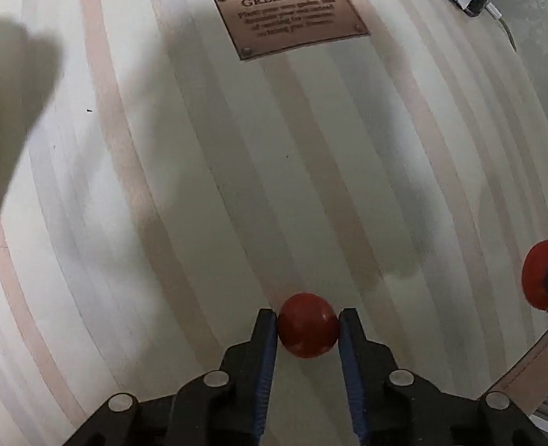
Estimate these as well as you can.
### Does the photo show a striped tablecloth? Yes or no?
Yes

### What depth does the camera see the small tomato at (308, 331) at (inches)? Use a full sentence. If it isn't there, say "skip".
In camera coordinates, the small tomato at (308, 331) has a depth of 4.6 inches.

